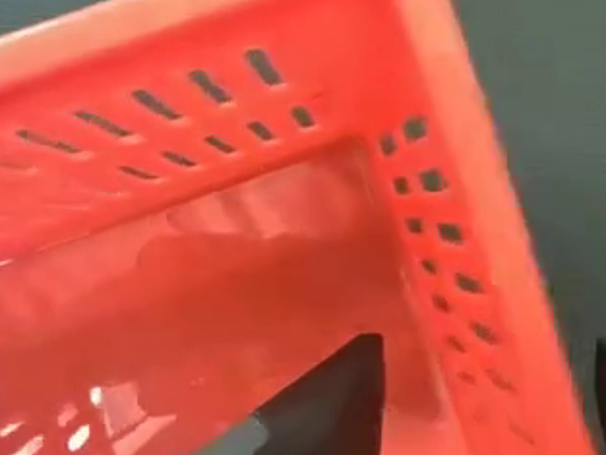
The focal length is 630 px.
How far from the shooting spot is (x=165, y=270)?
0.152m

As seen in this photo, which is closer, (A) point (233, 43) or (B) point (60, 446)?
(A) point (233, 43)

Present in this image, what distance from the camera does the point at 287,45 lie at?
97mm

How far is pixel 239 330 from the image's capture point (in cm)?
15.2

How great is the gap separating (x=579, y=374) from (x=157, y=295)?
0.107 metres

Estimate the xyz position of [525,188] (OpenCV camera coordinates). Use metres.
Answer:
(0.055, -0.010, 0.148)

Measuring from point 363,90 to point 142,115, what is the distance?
1.51 inches

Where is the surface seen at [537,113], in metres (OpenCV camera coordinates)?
(0.057, -0.028, 0.145)

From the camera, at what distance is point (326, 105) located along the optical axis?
0.406 feet

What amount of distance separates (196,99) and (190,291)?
5.8 centimetres

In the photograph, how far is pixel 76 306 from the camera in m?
0.155

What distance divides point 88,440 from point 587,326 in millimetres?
124

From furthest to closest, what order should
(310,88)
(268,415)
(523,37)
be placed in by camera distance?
(523,37) > (310,88) > (268,415)

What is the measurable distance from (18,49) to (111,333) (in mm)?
86

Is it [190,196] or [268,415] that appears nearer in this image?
[268,415]

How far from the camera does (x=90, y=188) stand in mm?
129

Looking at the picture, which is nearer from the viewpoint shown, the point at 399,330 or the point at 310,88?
the point at 310,88

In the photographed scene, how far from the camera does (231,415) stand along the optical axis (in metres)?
0.153

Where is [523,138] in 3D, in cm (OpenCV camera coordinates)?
(5.4, -2.2, 14.7)

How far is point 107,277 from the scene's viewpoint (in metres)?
0.154

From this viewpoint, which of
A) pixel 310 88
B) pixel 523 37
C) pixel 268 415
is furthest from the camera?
pixel 523 37

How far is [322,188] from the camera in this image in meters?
0.147
